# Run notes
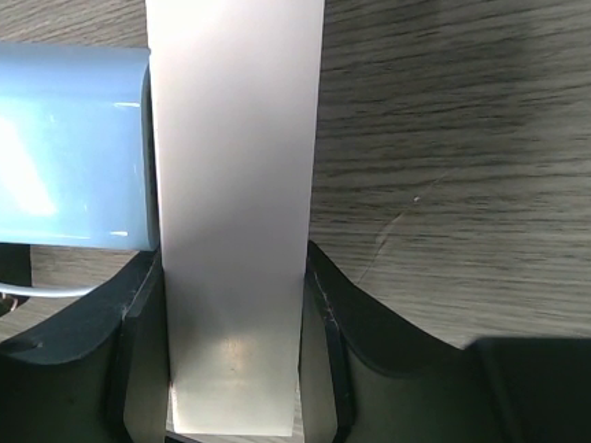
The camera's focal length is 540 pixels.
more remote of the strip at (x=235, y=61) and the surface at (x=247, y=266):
the surface at (x=247, y=266)
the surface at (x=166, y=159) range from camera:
0.100 metres
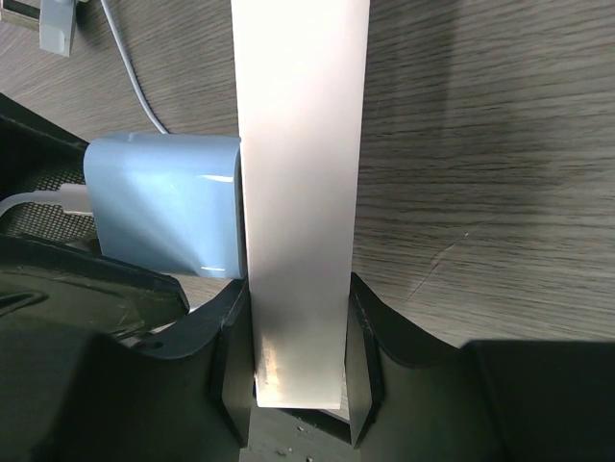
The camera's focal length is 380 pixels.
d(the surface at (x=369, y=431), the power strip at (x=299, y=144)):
0.069 metres
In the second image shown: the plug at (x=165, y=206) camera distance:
0.102 metres
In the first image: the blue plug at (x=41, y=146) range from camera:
0.098 metres
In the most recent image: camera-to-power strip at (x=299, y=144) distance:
0.094 metres
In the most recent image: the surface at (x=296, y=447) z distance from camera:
0.270 metres
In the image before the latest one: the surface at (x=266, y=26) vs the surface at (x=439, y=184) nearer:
the surface at (x=266, y=26)
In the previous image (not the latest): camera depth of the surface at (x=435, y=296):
0.164 metres
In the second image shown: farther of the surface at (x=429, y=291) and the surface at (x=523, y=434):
the surface at (x=429, y=291)
